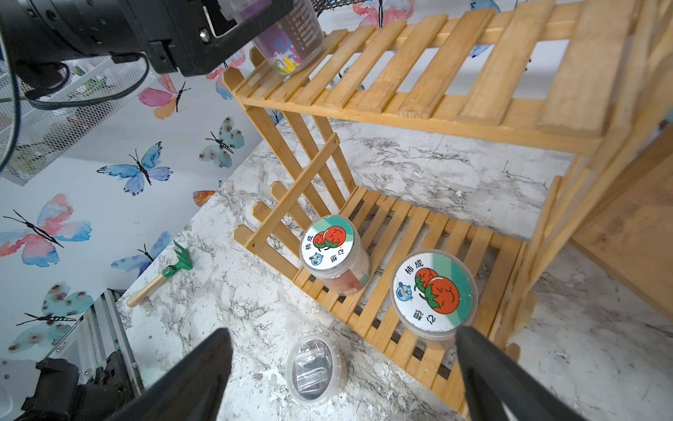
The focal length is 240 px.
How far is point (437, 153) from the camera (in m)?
0.471
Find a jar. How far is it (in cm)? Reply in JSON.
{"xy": [335, 258], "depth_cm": 30.0}
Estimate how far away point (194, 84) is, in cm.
61.9
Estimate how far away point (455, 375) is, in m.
0.268
